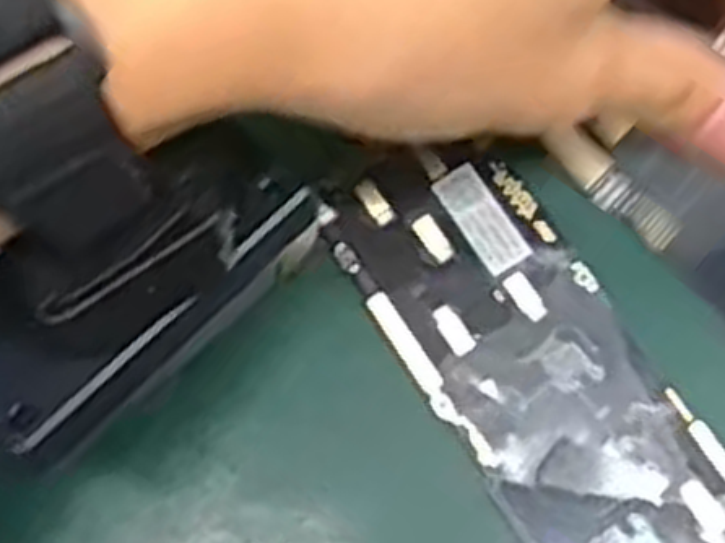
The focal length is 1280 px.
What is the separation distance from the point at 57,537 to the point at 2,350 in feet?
0.228

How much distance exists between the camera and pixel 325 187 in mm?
287

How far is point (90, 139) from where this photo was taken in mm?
185

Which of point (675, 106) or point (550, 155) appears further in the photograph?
point (550, 155)

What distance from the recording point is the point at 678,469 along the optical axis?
0.897ft

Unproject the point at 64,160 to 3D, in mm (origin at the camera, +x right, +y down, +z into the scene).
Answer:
(-43, -16, 185)

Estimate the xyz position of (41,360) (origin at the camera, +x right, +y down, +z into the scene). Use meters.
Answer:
(-0.055, 0.015, 0.218)

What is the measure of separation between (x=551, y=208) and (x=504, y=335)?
1.21 inches

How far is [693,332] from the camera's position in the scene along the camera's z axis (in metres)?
0.281

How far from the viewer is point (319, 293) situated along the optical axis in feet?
0.936

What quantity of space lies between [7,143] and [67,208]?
32 millimetres

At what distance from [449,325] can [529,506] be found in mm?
41

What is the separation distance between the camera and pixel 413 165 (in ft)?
0.954

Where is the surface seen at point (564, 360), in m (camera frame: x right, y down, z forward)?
(0.043, 0.019, 0.279)

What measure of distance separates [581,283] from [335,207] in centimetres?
5.7

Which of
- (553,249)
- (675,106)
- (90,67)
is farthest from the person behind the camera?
(553,249)

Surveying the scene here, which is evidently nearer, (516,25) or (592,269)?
(516,25)

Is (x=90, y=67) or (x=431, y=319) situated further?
(x=431, y=319)

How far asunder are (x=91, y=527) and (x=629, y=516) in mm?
113

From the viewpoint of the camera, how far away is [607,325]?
0.281m

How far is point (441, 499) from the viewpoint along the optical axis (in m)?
0.273

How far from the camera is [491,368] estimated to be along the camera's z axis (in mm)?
279

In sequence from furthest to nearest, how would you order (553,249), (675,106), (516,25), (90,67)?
(553,249)
(675,106)
(516,25)
(90,67)
